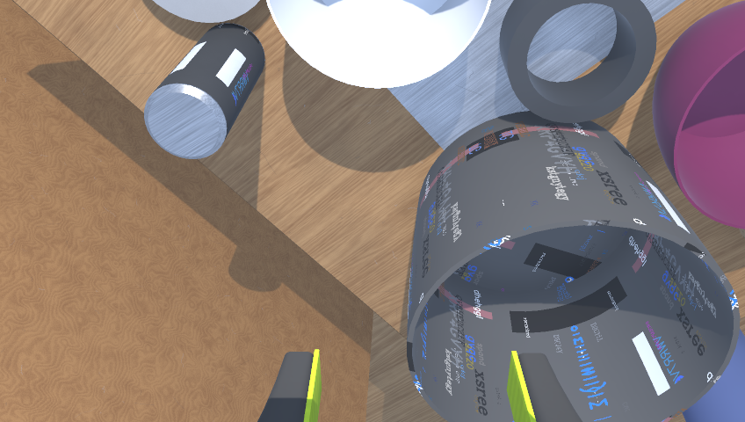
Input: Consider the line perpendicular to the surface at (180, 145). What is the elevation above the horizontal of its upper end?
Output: 90°
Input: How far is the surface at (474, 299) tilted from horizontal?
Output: 85°
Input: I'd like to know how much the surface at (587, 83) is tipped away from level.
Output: 90°
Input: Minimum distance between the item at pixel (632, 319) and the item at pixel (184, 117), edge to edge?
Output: 159 mm
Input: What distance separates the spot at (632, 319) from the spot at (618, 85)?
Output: 209 mm
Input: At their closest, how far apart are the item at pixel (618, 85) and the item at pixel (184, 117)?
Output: 188 mm
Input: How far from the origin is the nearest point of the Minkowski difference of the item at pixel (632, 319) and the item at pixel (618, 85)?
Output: 8 mm
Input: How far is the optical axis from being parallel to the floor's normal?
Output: 34°
